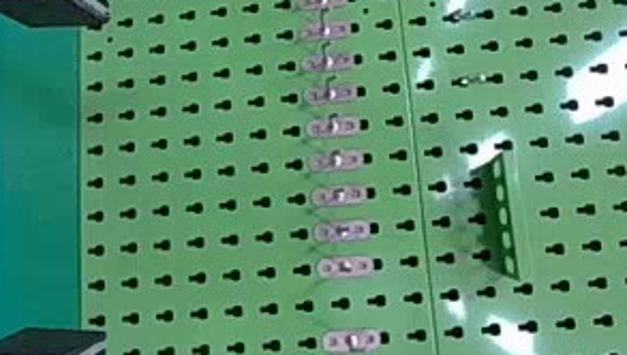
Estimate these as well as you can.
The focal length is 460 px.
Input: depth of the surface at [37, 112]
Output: 0.622 meters.
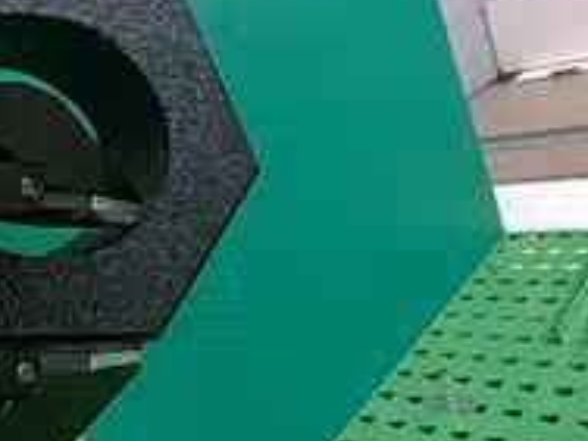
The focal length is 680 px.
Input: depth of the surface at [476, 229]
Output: 1.168 meters.
